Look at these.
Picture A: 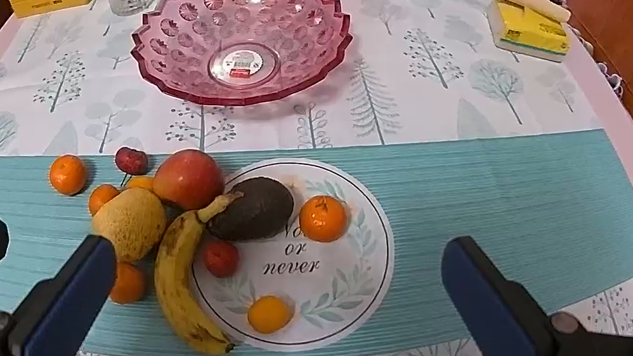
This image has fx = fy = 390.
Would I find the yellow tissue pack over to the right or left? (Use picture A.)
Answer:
right
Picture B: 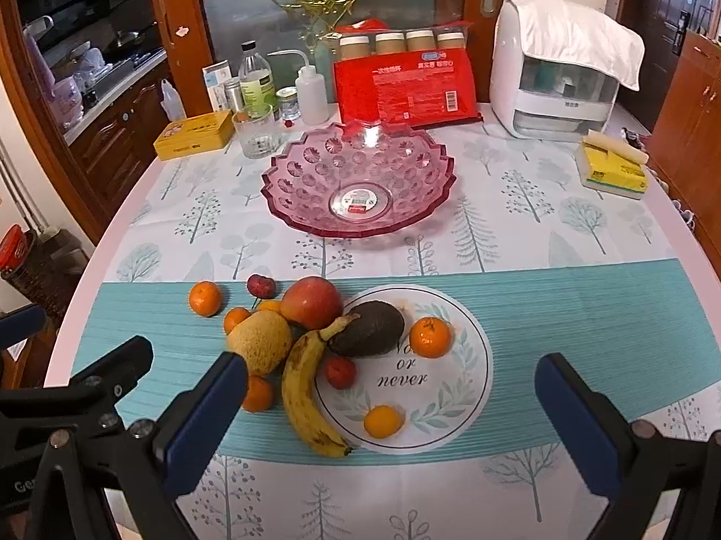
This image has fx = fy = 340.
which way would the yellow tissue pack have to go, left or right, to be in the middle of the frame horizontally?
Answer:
left
